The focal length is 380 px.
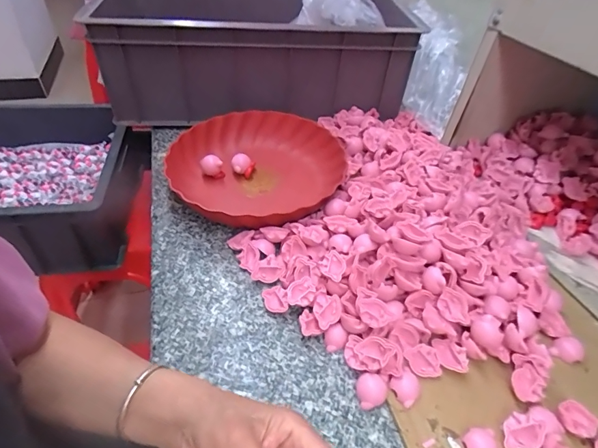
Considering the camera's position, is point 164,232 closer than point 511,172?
Yes

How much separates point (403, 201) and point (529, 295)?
170 mm

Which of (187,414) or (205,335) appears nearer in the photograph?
(187,414)

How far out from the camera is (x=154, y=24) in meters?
0.554

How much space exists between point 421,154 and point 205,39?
365mm

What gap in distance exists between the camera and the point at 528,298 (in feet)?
1.326

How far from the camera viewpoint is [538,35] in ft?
1.480

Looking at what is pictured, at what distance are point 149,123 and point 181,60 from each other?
12.0 cm

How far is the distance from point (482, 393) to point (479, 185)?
0.913 feet

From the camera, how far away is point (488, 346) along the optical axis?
0.376 m

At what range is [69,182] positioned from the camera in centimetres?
82.1

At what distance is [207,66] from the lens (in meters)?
0.642

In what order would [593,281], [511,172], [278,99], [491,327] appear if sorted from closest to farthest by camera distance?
[491,327] < [593,281] < [511,172] < [278,99]

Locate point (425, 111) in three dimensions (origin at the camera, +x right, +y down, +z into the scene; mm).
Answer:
(227, -202, 690)

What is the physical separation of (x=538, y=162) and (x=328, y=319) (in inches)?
15.19

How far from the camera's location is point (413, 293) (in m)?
0.389

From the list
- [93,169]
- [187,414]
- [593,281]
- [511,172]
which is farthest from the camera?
[93,169]

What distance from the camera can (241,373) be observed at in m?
0.367

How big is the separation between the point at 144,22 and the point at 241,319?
445mm

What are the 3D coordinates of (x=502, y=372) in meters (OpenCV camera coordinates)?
(0.196, 0.143, 0.370)

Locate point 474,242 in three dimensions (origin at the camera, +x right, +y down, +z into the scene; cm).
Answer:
(19.1, 2.0, 42.0)

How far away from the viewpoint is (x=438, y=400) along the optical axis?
0.353m
